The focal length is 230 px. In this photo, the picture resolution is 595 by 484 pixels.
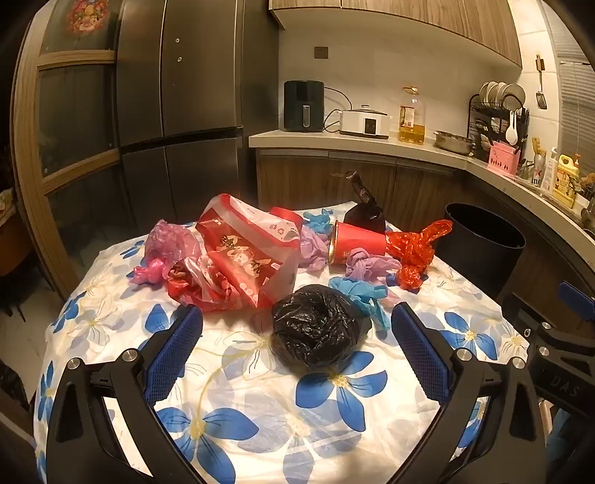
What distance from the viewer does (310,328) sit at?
0.662ft

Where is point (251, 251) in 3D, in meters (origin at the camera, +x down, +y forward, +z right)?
(0.010, 0.276, -0.054)

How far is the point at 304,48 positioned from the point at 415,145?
0.928 m

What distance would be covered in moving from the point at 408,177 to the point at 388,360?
2.867 ft

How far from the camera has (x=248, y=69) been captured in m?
0.754

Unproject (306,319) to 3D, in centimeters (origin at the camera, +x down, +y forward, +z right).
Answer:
(7.0, 20.6, 0.9)

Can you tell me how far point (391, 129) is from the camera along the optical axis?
1248 mm

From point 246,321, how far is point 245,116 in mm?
859

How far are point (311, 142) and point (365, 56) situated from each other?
0.862 m

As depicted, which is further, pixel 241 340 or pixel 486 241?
pixel 486 241

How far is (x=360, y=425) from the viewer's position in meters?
0.160

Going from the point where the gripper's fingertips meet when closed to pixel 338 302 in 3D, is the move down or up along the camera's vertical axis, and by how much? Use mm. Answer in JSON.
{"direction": "down", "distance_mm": 23}

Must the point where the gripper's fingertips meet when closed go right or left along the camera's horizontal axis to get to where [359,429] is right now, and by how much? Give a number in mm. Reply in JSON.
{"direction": "right", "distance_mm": 59}

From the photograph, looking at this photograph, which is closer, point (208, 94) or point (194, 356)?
point (194, 356)

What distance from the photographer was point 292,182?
3.250 feet

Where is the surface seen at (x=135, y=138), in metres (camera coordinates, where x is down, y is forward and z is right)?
(-0.506, 0.823, -0.772)

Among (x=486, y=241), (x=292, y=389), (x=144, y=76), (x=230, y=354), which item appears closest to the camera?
(x=292, y=389)

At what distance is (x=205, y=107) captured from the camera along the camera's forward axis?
0.731m

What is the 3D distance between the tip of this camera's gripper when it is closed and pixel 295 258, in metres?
0.110

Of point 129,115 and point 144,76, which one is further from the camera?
point 129,115

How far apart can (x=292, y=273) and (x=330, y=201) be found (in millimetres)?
814

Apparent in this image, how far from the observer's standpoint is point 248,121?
87.9 cm

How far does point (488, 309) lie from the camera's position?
0.870 feet

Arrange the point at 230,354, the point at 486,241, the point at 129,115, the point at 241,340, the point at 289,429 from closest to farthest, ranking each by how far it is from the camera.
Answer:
1. the point at 289,429
2. the point at 230,354
3. the point at 241,340
4. the point at 486,241
5. the point at 129,115

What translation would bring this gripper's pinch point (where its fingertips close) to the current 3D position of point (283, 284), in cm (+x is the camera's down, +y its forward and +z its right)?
(0.7, 10.3, -1.3)

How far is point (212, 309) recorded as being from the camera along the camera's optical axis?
10.27 inches

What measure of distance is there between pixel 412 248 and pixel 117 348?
446 mm
